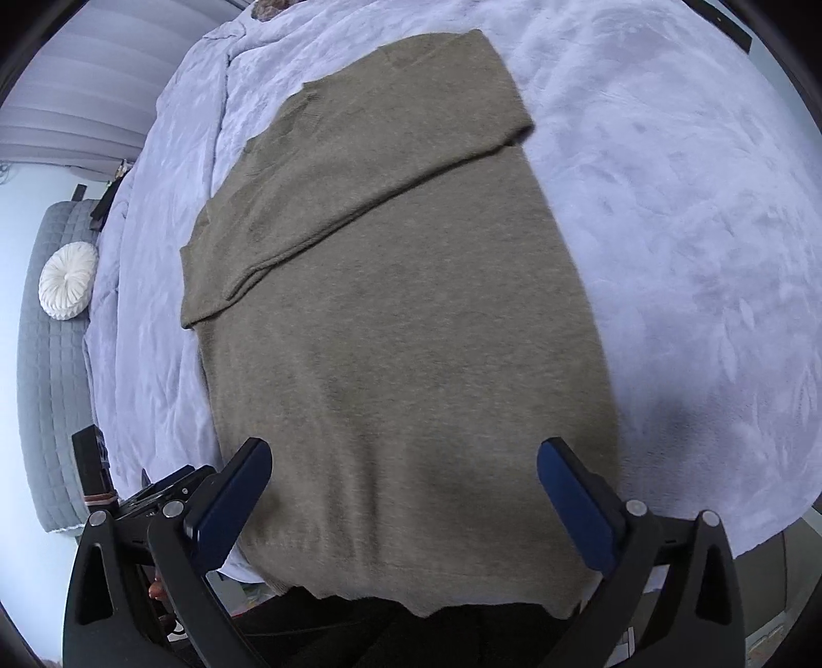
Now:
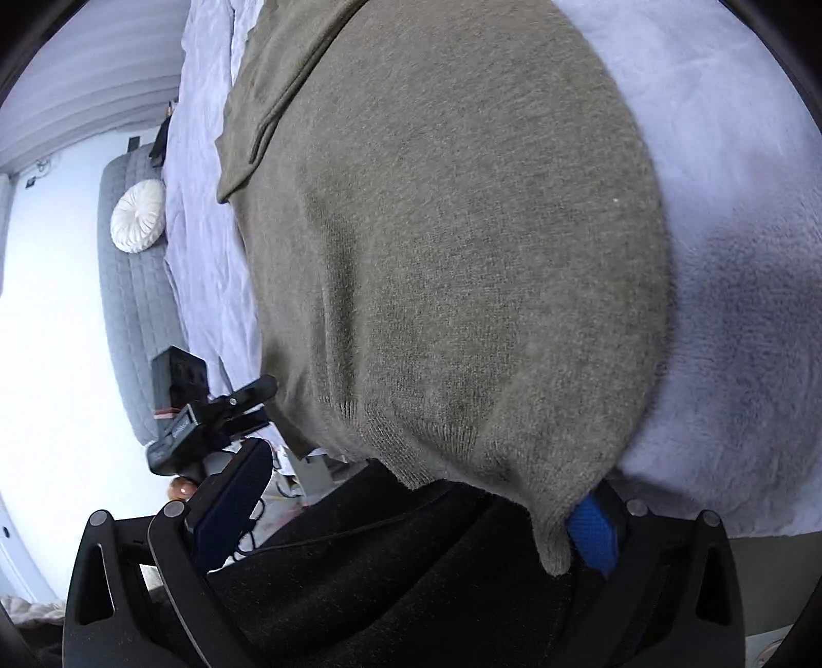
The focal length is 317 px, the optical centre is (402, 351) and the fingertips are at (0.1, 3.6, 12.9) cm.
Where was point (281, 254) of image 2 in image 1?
[265, 413]
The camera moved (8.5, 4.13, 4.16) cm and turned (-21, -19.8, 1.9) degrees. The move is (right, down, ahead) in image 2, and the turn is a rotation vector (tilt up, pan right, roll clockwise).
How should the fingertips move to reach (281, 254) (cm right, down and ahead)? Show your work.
Same point in image 1: (265, 413)
Lens distortion: small
Without the rotation = (265, 413) rotated by (21, 19.8, -1.9) degrees = (384, 297)
Disparity in x = 384 - 281 = 103 px
Pixels from centre = 384 - 402 = -18 px
Depth = (focal length · move right - pixels from centre · move ahead) / disparity = (317 · 8.5 - (-18) · 4.16) / 103 = (2694.5 - (-74.88)) / 103 = 2769.38 / 103 = 26.9 cm
Right of the camera ≈ -11.2 cm
Down from the camera ≈ -9.0 cm
Offset = (right, down, depth) - fingertips = (-11.2, -9.0, 26.9) - (0.1, 3.6, 12.9) = (-11.3, -12.6, 14.0) cm
Between the fingers? no
